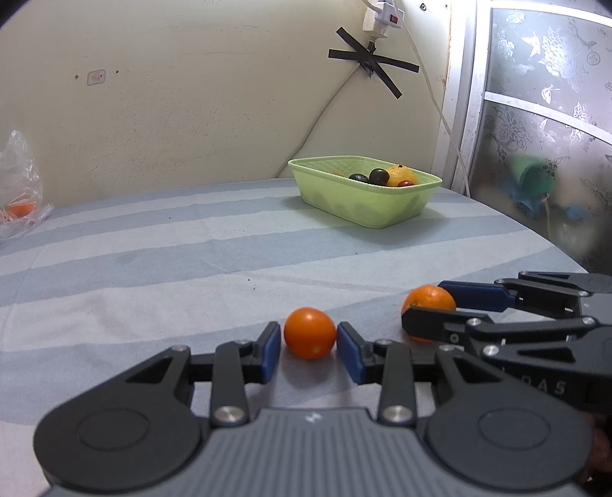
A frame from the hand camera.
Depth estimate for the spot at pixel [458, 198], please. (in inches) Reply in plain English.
Looking through the camera, the spot at pixel [458, 198] is about 19.3 inches away.

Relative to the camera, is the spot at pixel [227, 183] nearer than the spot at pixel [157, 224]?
No.

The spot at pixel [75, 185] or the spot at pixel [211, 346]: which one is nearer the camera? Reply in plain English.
Of the spot at pixel [75, 185] and the spot at pixel [211, 346], the shallower in depth is the spot at pixel [211, 346].

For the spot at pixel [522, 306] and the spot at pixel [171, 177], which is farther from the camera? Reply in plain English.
Looking at the spot at pixel [522, 306] and the spot at pixel [171, 177], the one further back is the spot at pixel [171, 177].

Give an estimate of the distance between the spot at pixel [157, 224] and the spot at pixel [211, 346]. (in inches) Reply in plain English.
The Euclidean distance from the spot at pixel [157, 224] to the spot at pixel [211, 346] measures 8.0 inches.

